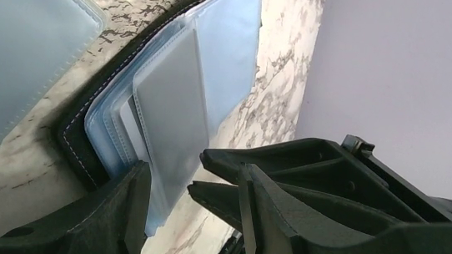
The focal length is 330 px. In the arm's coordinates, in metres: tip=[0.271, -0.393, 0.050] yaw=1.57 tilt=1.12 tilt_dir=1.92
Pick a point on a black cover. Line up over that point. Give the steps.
Black cover: at (68, 133)
Spot straight below the gripper: (154, 157)
Error right in the picture: about -0.037 m
Error up in the picture: about 0.034 m
Picture right, in the arm's axes = (cos(yaw), sin(yaw)) = (cos(1.57), sin(1.57)) = (0.001, 1.000)
Picture up, in the arm's axes = (-sin(yaw), cos(yaw)) = (-1.000, 0.001)
Move = error right * picture right + error up * picture up = -0.037 * (0.001, 1.000) + 0.034 * (-1.000, 0.001) = (-0.034, -0.037) m
Goal = tip + move = (0.271, -0.393) + (-0.034, -0.037) = (0.237, -0.430) m
Distance to move = sqrt((-0.034)^2 + (-0.037)^2) = 0.050 m
Lined up to begin with (within 0.02 m)? 0.050 >= 0.02, so no
